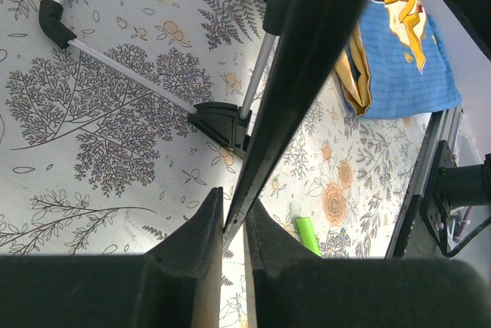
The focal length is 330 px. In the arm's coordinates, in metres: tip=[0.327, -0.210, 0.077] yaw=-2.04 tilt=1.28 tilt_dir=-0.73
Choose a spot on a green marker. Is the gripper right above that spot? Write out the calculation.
Green marker: at (305, 226)
Spot straight below the gripper: (161, 211)
Error right in the image: about 0.133 m
Error up in the image: about -0.002 m
Image right, in the arm's axes = (cos(yaw), sin(yaw)) = (cos(-2.04), sin(-2.04)) = (-0.452, -0.892)
Image up, in the arm's axes = (-sin(yaw), cos(yaw)) = (0.892, -0.452)
Move = error right * image right + error up * image up = 0.133 * (-0.452, -0.892) + (-0.002) * (0.892, -0.452) = (-0.062, -0.118) m
Goal = tip + move = (0.327, -0.210) + (-0.062, -0.118) = (0.265, -0.328) m
Length of the move = sqrt((-0.062)^2 + (-0.118)^2) = 0.133 m
Lined up (within 0.02 m)? 0.133 >= 0.02, so no
